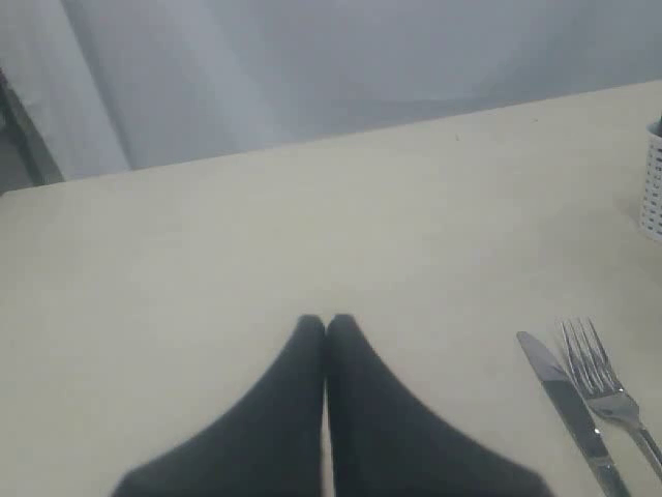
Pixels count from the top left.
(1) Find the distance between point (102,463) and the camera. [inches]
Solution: 12.4 in
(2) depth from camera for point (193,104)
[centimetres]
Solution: 77.9 cm
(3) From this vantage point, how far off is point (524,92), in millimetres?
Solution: 820 mm
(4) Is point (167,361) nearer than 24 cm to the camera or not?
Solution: nope
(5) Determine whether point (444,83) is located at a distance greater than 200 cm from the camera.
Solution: nope
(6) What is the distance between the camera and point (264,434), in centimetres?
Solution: 6.7 cm
